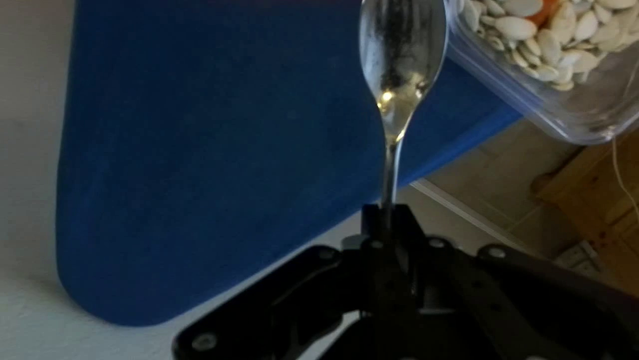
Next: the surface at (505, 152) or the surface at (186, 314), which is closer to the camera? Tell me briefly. Going with the surface at (186, 314).
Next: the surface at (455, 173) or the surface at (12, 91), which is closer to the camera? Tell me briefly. Going with the surface at (12, 91).
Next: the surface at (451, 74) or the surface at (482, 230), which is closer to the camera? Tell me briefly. Going with the surface at (451, 74).
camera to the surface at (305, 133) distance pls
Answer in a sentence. That's 28.3 cm.
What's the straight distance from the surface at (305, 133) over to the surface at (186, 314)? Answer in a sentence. They're about 30.7 cm apart.
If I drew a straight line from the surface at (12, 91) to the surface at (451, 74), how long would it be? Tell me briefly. ~66.4 cm
